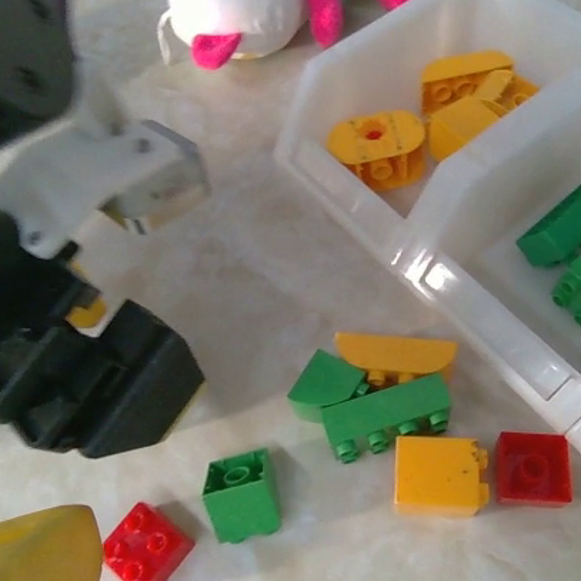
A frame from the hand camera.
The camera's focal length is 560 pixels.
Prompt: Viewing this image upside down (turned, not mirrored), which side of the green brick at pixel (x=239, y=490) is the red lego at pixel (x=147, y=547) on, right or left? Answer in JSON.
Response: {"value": "right"}

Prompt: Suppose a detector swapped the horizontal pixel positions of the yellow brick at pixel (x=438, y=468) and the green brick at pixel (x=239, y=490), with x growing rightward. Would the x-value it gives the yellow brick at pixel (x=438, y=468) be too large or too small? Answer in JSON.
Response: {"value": "too small"}

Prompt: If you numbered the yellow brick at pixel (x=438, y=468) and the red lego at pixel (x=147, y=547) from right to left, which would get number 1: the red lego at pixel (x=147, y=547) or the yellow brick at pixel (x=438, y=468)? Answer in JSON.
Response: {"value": "the yellow brick"}

